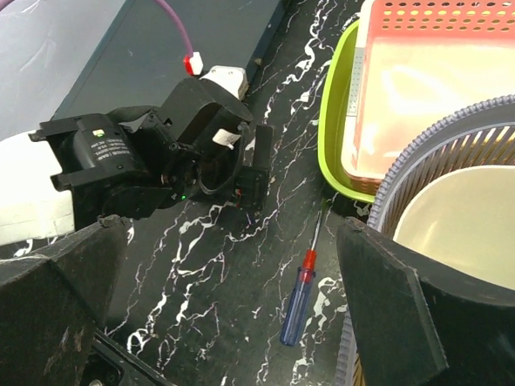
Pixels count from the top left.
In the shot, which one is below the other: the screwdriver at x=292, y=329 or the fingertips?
The screwdriver at x=292, y=329 appears below the fingertips in the shot.
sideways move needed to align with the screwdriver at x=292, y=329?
Looks like 6.3 cm right.
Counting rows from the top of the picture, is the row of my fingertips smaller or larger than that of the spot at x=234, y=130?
The row number is larger for the fingertips.
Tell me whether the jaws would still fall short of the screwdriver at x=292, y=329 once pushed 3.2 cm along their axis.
yes
